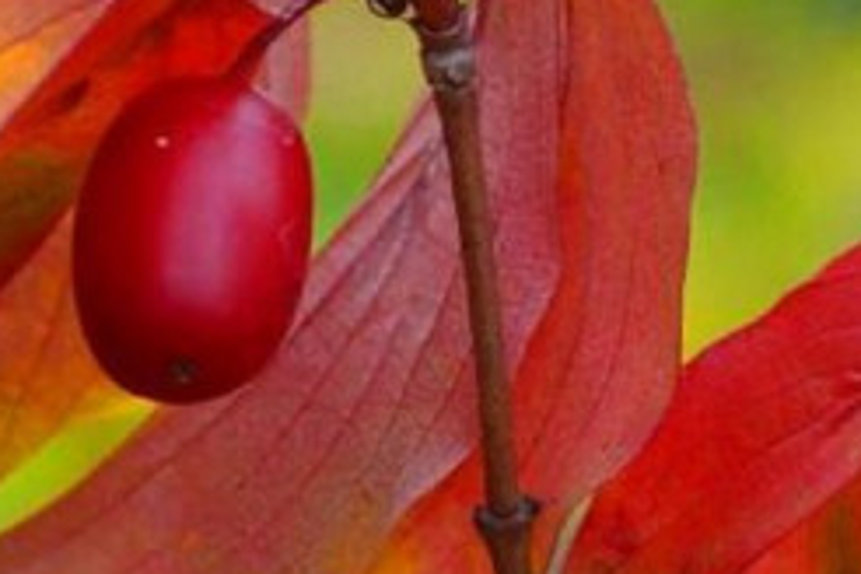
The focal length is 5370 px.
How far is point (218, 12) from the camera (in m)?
0.285
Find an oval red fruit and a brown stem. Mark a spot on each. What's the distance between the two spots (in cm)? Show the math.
Oval red fruit: at (194, 239), depth: about 27.2 cm
Brown stem: at (495, 404), depth: about 28.4 cm
Gap across the image: about 1.7 cm
Depth gap = 28.4 - 27.2 = 1.2 cm
Distance = sqrt(gap across the image^2 + depth gap^2) = sqrt(1.7^2 + 1.2^2) = 2.1 cm
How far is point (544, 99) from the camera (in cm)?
29.5
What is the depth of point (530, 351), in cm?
29.8
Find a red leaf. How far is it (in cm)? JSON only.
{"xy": [582, 323], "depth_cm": 29.3}
